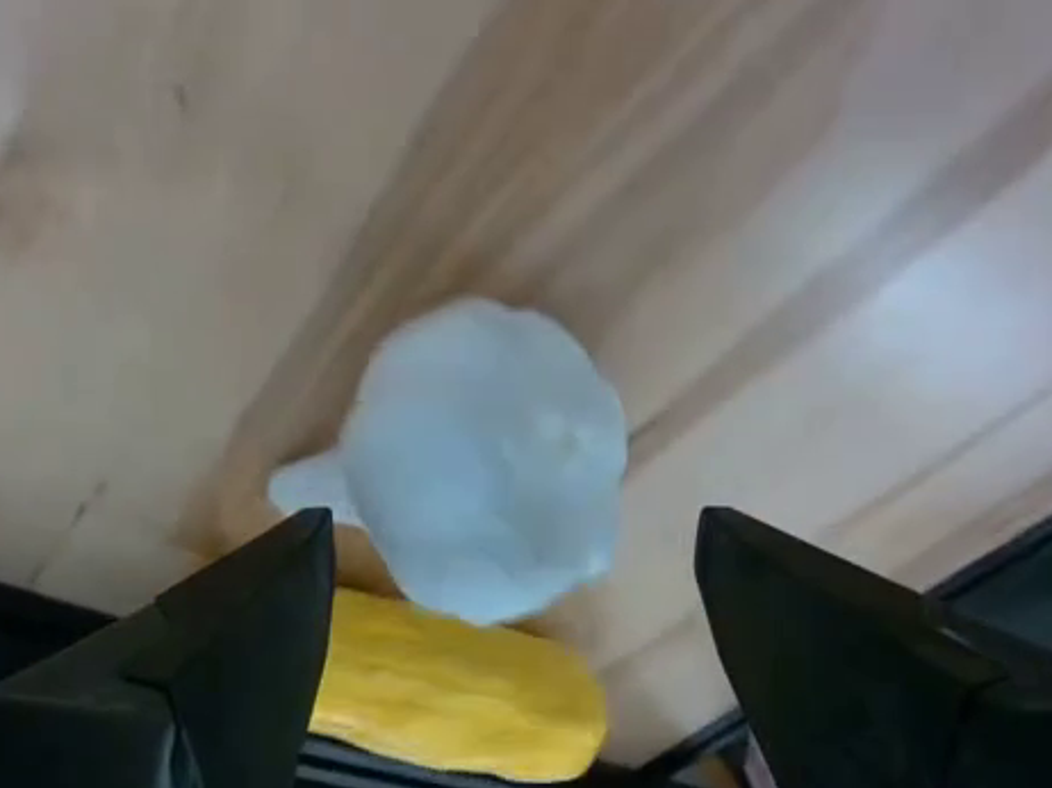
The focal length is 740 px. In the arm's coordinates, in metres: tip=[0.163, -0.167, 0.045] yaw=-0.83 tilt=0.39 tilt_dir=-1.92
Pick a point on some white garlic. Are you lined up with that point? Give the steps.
White garlic: pixel (488, 493)
Where the gripper would land: (496, 484)
Error right in the image ≈ -0.001 m
Error up in the image ≈ -0.002 m
Image right, in the arm's axes = (cos(yaw), sin(yaw)) = (cos(-0.83), sin(-0.83)) = (0.675, -0.738)
Image up, in the arm's axes = (-sin(yaw), cos(yaw)) = (0.738, 0.675)
Move = error right × image right + error up × image up = -0.001 × (0.675, -0.738) + (-0.002) × (0.738, 0.675) = (-0.002, -0.001) m
Goal = tip + move = (0.163, -0.167) + (-0.002, -0.001) = (0.161, -0.168) m
Distance to move = √((-0.002)² + (-0.001)²) = 0.002 m
Lined up (within 0.02 m)? 0.002 < 0.02, so yes
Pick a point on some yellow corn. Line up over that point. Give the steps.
Yellow corn: pixel (442, 682)
Where the gripper would land: (496, 484)
Error right in the image ≈ -0.008 m
Error up in the image ≈ -0.081 m
Image right, in the arm's axes = (cos(yaw), sin(yaw)) = (cos(-0.83), sin(-0.83)) = (0.675, -0.738)
Image up, in the arm's axes = (-sin(yaw), cos(yaw)) = (0.738, 0.675)
Move = error right × image right + error up × image up = -0.008 × (0.675, -0.738) + (-0.081) × (0.738, 0.675) = (-0.065, -0.049) m
Goal = tip + move = (0.163, -0.167) + (-0.065, -0.049) = (0.098, -0.216) m
Distance to move = √((-0.065)² + (-0.049)²) = 0.081 m
Already lined up (within 0.02 m)? 0.081 ≥ 0.02, so no
